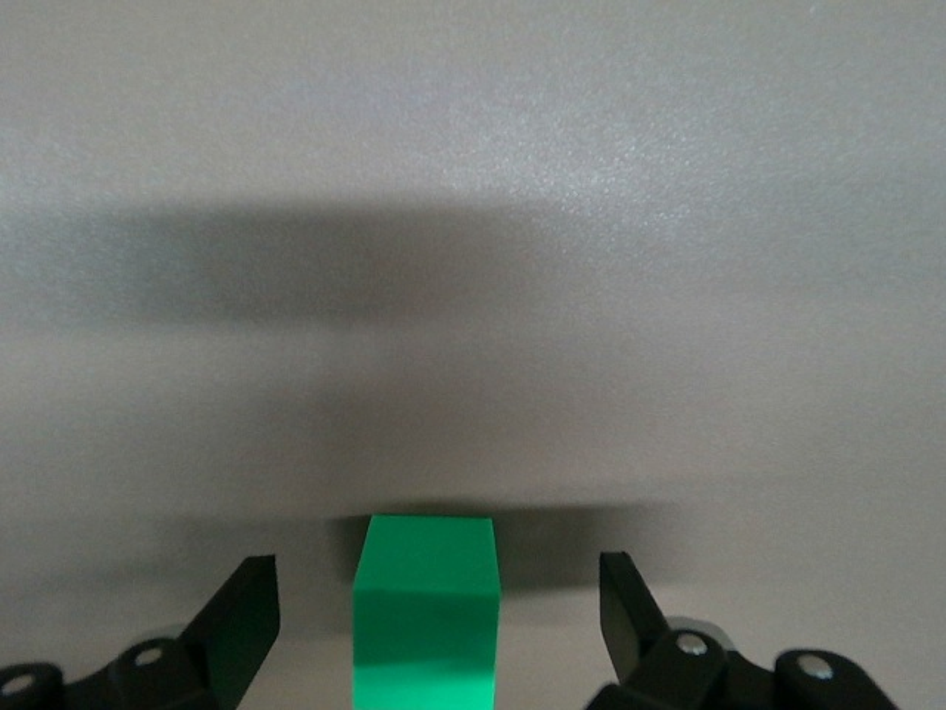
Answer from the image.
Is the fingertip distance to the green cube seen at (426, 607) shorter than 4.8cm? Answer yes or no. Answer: Yes
